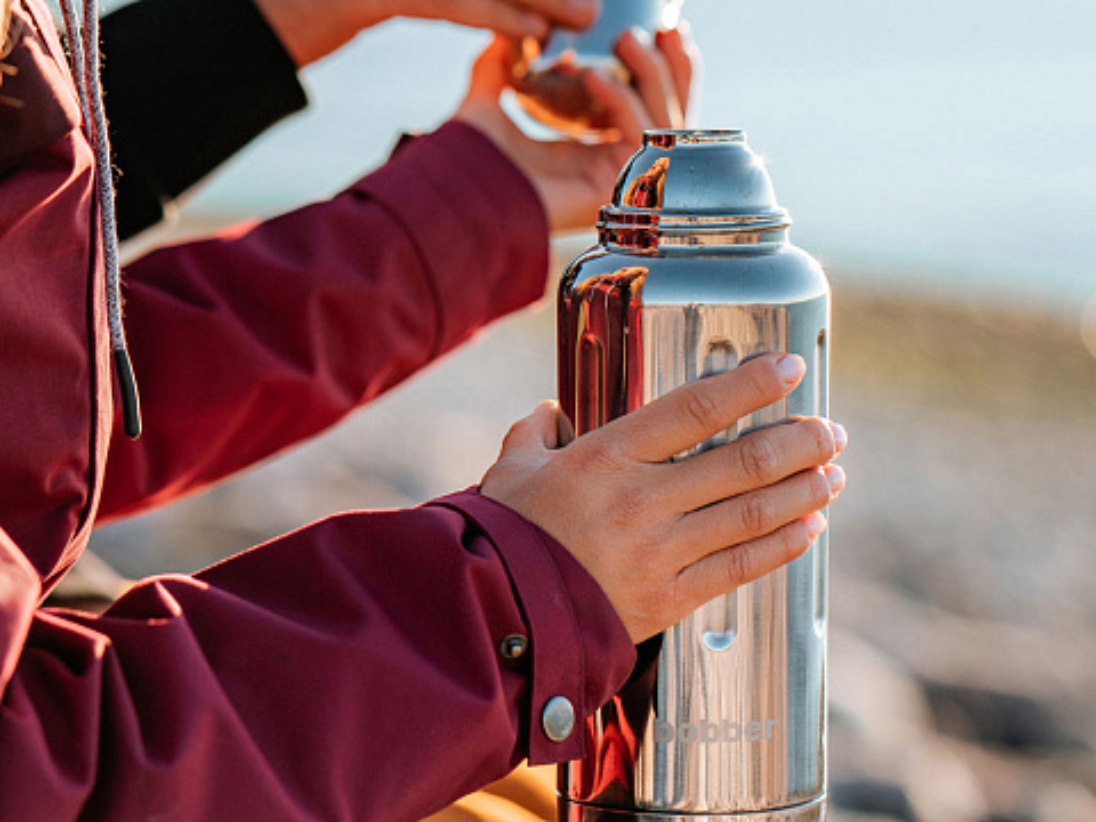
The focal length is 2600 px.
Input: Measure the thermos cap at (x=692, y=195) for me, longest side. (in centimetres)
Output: 5.6 cm.
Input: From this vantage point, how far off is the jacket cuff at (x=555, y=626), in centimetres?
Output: 85.8 cm.
